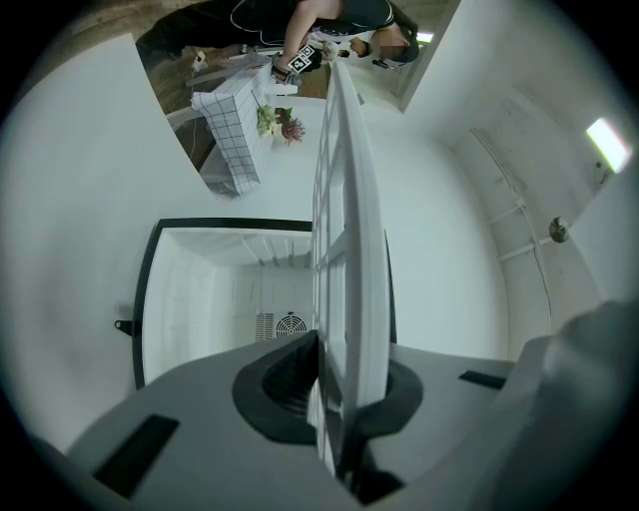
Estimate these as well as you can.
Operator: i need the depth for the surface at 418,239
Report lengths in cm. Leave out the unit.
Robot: 94.1
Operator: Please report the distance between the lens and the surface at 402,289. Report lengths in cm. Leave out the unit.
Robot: 81.5
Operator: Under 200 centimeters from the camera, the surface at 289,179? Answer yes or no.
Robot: Yes.
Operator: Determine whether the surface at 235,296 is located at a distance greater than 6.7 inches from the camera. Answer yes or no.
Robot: Yes.
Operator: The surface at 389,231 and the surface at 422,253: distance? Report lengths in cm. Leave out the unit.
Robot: 28.1
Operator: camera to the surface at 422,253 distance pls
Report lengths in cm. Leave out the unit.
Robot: 91.0
